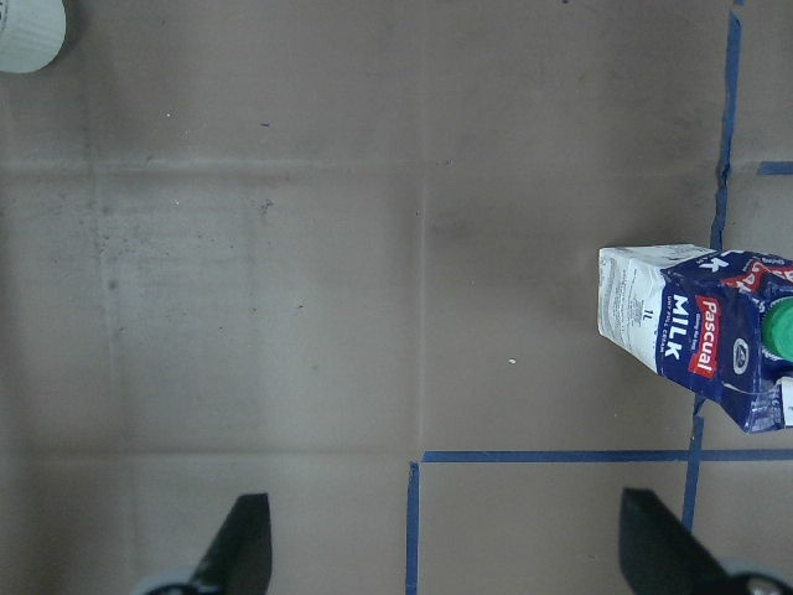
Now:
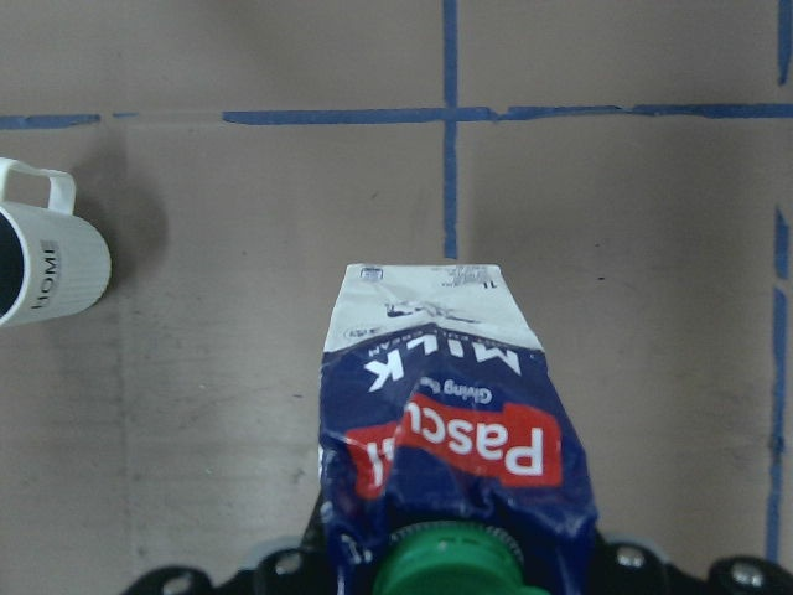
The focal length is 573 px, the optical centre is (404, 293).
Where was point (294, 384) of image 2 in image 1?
[261, 113]
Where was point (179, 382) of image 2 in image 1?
[145, 111]
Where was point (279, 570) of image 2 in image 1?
on the gripper
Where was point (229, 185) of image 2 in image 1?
out of view
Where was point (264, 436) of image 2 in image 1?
[233, 167]
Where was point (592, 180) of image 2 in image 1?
out of view
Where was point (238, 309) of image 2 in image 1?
[202, 34]
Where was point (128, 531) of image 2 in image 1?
[102, 265]
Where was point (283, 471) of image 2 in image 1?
[253, 202]
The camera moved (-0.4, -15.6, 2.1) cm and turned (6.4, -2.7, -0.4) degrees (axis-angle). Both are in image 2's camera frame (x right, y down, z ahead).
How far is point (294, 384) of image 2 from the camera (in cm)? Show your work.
In image 1: (261, 113)
Lens distortion: small
Corrected for the turn = (261, 113) rotated by (-6.4, 2.7, 0.4) degrees = (294, 182)
Disparity in y = 182 - 384 = -202 px
Pixels from centre = 182 - 293 = -111 px
Depth = (focal length * move down - pixels from centre * move ahead) / disparity = (573 * (-15.6) - (-111) * 2.1) / (-202) = (-8938.8 - (-233.1)) / (-202) = -8705.7 / (-202) = 43.1 cm
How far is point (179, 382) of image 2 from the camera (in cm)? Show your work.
In image 1: (145, 111)
Lens distortion: small
Corrected for the turn = (145, 111) rotated by (-6.4, 2.7, 0.4) degrees = (185, 181)
Disparity in y = 181 - 382 = -201 px
Pixels from centre = 181 - 293 = -112 px
Depth = (focal length * move down - pixels from centre * move ahead) / disparity = (573 * (-15.6) - (-112) * 2.1) / (-201) = (-8938.8 - (-235.2)) / (-201) = -8703.6 / (-201) = 43.3 cm
